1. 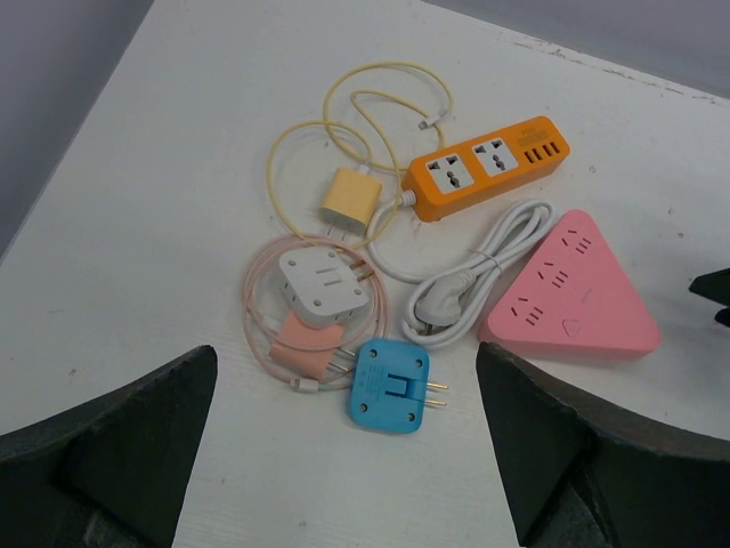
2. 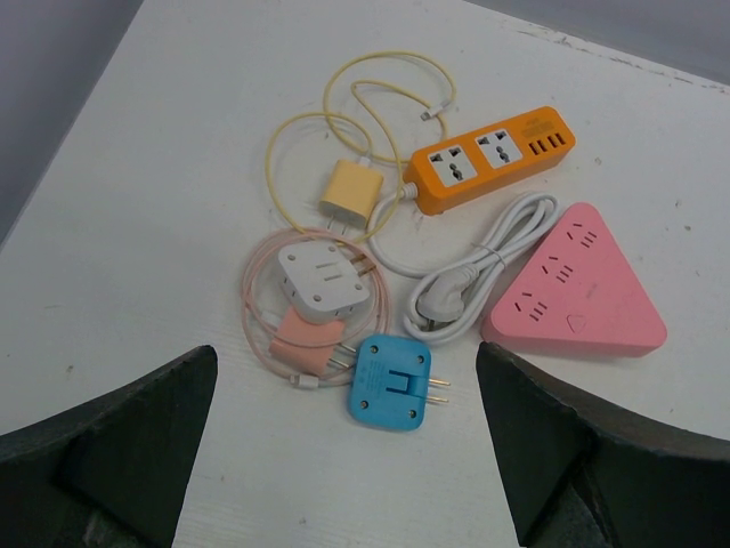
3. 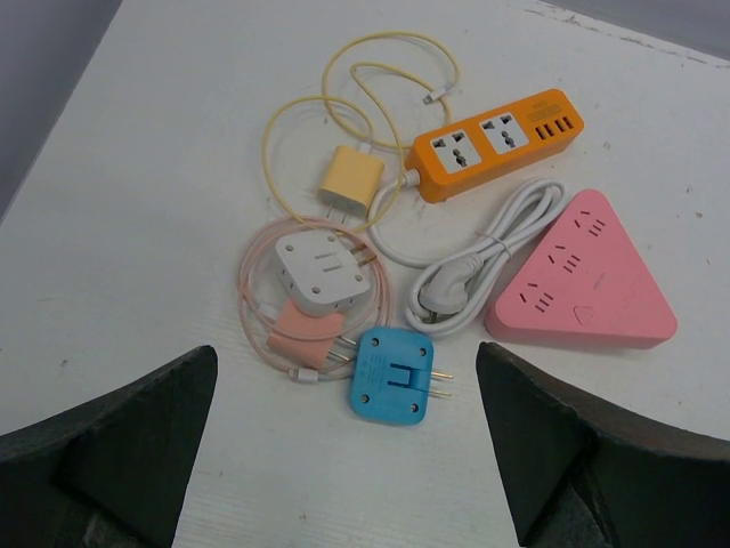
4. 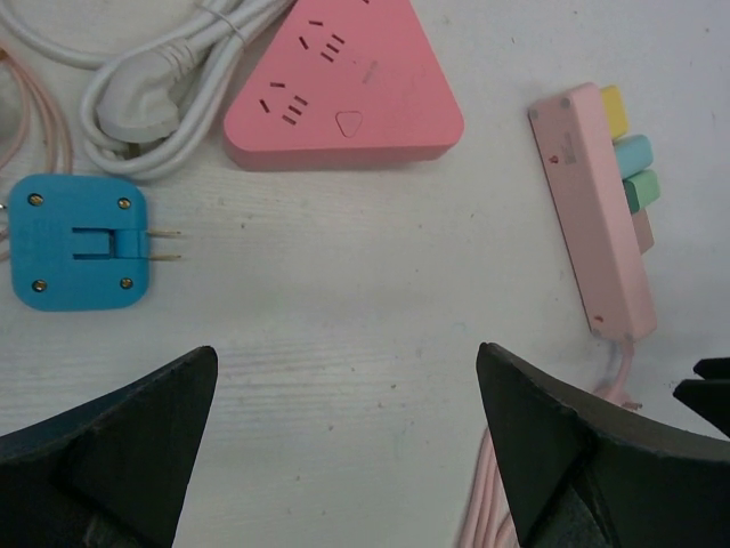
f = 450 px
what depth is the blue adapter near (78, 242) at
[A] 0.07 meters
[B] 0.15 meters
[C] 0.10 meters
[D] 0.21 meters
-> [D]
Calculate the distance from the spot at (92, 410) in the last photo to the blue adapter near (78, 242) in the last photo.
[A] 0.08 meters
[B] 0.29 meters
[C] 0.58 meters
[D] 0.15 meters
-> [D]
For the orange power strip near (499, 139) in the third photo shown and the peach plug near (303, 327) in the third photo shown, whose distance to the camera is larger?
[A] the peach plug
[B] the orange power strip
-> [B]
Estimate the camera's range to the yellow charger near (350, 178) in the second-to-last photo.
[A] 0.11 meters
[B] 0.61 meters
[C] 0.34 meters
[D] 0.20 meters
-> [C]
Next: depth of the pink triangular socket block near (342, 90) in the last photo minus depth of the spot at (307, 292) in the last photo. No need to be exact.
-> -0.04 meters
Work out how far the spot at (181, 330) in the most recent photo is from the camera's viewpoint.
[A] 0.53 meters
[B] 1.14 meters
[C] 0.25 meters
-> [C]
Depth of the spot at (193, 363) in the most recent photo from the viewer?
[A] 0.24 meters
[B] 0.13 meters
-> [B]
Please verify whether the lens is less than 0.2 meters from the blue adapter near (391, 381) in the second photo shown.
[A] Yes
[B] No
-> [B]
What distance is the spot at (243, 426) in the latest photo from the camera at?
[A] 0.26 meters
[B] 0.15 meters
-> [A]
